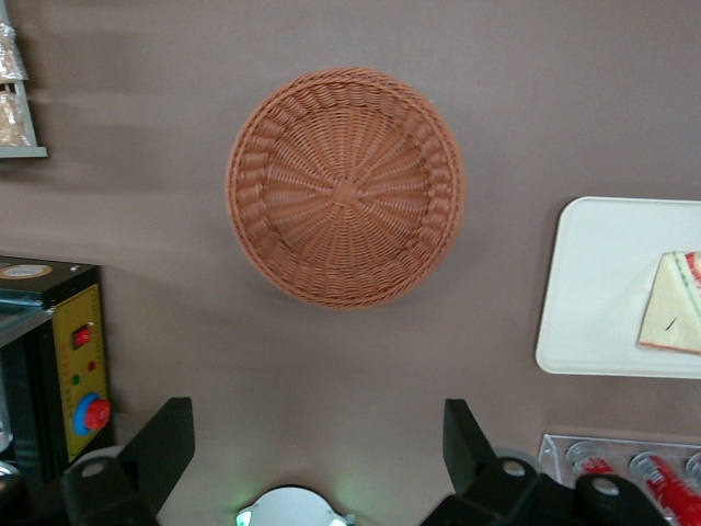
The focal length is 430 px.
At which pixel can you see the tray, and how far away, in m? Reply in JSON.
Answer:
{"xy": [596, 285], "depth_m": 0.604}

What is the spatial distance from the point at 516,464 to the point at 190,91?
57.4 centimetres

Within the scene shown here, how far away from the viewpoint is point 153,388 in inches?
26.28

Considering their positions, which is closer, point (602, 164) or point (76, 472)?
point (76, 472)

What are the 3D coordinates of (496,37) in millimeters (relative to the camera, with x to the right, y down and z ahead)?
(176, -284, 518)

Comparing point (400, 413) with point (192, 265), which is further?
point (400, 413)

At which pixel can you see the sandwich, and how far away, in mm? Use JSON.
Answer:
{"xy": [670, 319], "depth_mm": 617}

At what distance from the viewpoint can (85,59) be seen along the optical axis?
1.749 feet

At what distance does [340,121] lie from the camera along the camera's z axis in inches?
21.17

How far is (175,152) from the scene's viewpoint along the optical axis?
56.4 cm

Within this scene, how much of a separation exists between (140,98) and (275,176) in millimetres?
199

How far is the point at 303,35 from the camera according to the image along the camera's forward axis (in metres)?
0.521

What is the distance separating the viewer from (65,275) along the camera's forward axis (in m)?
0.554

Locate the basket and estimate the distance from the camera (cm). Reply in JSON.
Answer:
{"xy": [345, 186], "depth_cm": 55.9}

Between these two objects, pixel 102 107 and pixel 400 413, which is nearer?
pixel 102 107

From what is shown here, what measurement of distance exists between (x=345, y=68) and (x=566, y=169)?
31.8 centimetres

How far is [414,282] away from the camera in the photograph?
1.806 feet

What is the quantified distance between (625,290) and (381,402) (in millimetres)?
395

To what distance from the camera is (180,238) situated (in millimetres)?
597

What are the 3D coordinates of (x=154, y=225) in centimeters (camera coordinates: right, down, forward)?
(-27.8, -6.1, 59.2)
